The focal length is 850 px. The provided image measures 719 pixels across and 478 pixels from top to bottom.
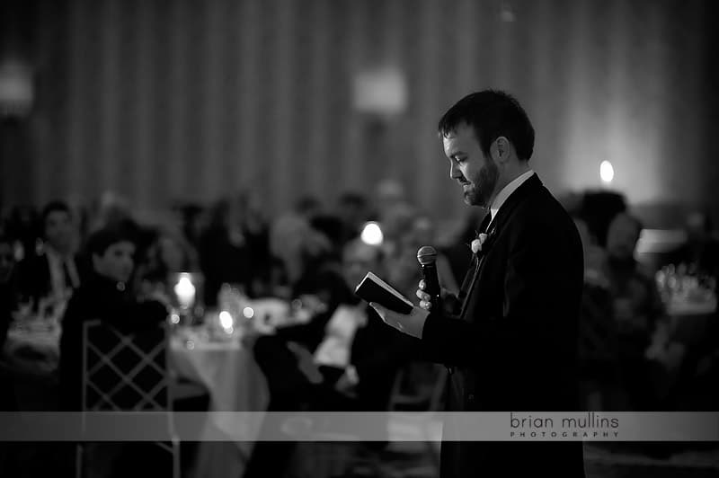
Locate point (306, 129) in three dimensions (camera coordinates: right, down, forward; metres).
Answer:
(-0.66, -1.38, 10.76)

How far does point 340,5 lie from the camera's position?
10.8 metres

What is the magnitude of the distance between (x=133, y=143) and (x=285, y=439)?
7.28 meters

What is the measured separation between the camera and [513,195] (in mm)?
1854

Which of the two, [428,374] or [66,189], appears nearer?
[428,374]

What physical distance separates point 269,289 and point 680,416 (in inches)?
137

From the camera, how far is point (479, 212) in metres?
8.02

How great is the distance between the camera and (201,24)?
35.4 feet

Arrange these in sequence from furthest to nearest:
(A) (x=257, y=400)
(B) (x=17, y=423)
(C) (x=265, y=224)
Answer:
(C) (x=265, y=224), (A) (x=257, y=400), (B) (x=17, y=423)

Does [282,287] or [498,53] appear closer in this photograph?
[282,287]

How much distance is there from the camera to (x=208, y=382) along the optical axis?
442 cm

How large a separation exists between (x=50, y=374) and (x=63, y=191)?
6.78 m

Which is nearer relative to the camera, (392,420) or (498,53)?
(392,420)

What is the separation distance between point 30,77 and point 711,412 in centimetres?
879

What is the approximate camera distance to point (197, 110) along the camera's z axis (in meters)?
10.7

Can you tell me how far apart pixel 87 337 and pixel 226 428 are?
1.14 metres

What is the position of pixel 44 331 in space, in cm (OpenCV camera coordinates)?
(-174, 51, 472)

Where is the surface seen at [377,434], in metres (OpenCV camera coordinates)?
(0.09, 0.93, 4.07)

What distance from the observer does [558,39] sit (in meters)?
10.7

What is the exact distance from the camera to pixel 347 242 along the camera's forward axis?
26.0ft

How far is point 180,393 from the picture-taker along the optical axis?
4.42 meters

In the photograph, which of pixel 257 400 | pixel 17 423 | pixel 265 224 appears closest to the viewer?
pixel 17 423

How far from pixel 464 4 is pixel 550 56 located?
1262mm
